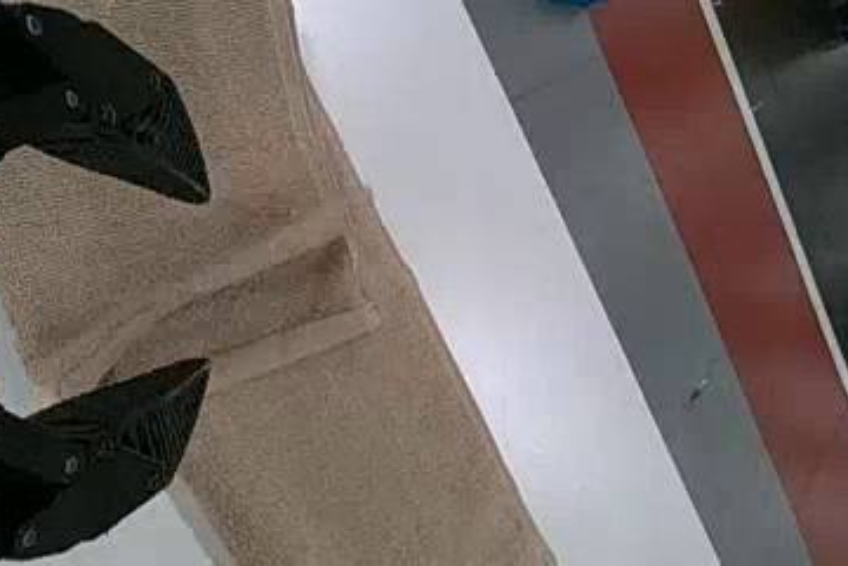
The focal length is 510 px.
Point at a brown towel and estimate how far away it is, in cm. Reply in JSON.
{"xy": [345, 470], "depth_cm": 28.4}
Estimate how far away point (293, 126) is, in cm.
27.3
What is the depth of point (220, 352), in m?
0.25
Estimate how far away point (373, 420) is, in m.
0.30
